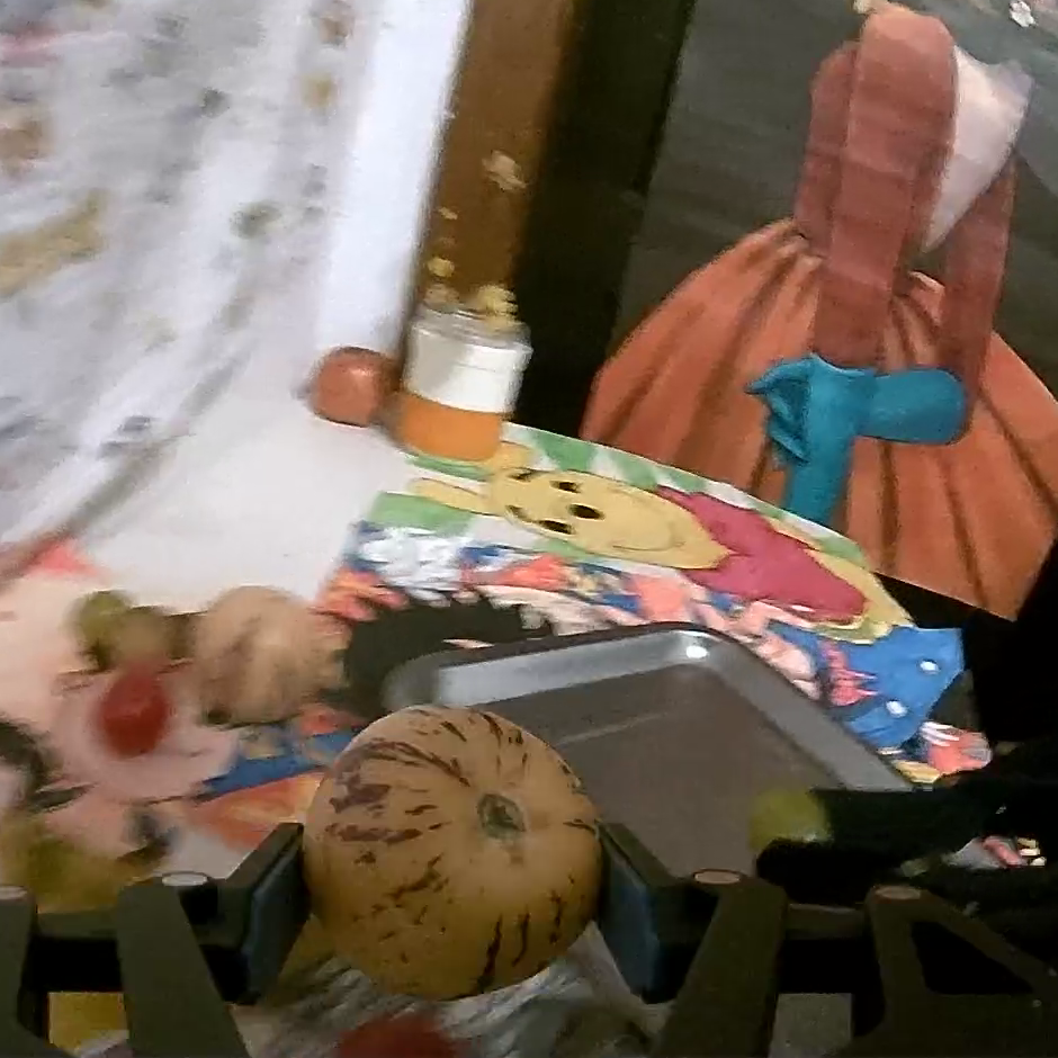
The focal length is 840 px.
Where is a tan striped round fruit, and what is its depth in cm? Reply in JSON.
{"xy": [450, 836], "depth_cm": 12.6}
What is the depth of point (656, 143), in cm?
72.3
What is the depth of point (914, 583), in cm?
88.6
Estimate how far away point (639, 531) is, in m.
0.566
